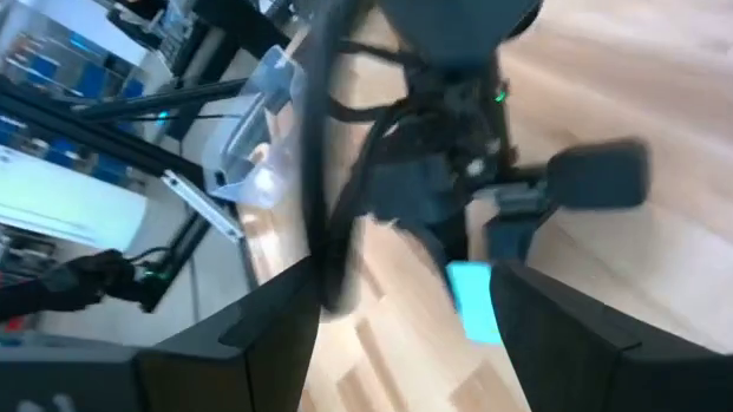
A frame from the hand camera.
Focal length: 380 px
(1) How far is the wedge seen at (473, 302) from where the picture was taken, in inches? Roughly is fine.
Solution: The camera is 10 inches from the wedge seen at (473, 302).
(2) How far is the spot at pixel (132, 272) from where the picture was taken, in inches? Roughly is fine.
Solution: The camera is 26 inches from the spot at pixel (132, 272).
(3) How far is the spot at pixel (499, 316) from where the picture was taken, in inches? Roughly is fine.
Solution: The camera is 4 inches from the spot at pixel (499, 316).
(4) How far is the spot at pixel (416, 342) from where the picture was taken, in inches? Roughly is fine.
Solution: The camera is 12 inches from the spot at pixel (416, 342).
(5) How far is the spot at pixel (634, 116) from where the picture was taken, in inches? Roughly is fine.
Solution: The camera is 9 inches from the spot at pixel (634, 116).
